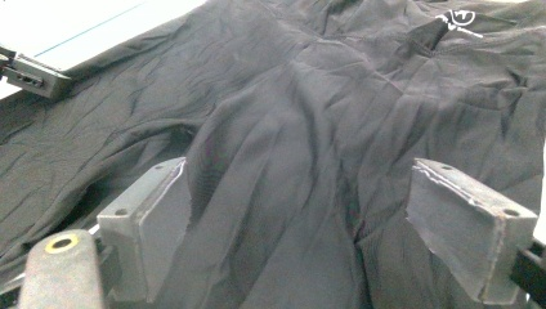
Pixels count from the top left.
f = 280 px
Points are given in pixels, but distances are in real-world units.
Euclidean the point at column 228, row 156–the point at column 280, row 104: 6 cm
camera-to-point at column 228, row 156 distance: 19 cm
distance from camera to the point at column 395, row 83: 22 cm
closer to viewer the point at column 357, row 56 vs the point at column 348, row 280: the point at column 348, row 280
